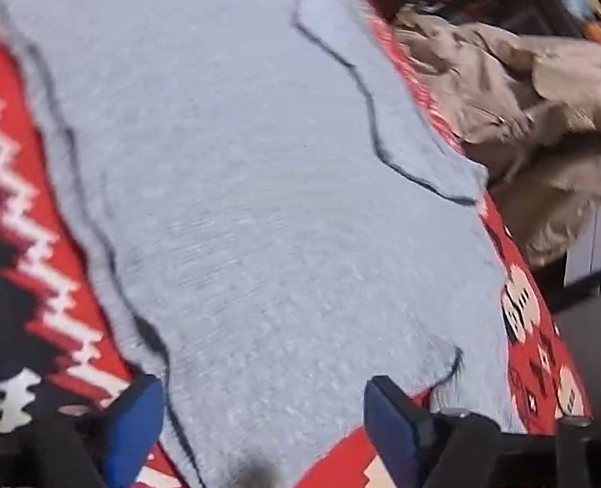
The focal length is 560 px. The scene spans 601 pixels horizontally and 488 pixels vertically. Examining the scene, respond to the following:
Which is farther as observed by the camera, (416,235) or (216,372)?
(416,235)

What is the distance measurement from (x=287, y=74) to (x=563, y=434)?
32.3cm

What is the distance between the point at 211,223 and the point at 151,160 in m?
0.038

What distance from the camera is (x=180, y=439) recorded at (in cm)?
18.0

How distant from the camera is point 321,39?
43.2 cm

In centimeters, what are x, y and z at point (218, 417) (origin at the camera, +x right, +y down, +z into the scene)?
(-3.0, 6.4, 19.7)

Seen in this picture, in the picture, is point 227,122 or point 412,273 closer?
point 227,122

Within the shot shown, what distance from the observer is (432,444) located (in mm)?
94

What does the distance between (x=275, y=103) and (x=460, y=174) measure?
0.237 meters

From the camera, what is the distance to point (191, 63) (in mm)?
289

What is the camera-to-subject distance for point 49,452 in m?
0.074

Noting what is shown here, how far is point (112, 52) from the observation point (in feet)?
0.801

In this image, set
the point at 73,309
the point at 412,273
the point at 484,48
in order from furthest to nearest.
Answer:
the point at 484,48
the point at 412,273
the point at 73,309

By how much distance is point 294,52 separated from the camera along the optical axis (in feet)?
1.284

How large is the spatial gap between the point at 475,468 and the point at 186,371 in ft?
0.445

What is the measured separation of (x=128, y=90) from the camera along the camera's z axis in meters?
0.241

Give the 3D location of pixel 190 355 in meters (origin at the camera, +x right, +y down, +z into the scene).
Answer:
(-0.040, 0.041, 0.198)

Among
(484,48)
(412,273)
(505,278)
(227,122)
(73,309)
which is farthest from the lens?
(484,48)

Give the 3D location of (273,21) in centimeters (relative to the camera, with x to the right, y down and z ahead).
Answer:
(-1.8, -16.6, 39.1)

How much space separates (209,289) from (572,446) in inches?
6.59

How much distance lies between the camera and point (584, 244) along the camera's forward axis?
59.12 inches

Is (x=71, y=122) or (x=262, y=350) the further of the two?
(x=262, y=350)

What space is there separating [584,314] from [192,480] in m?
1.557
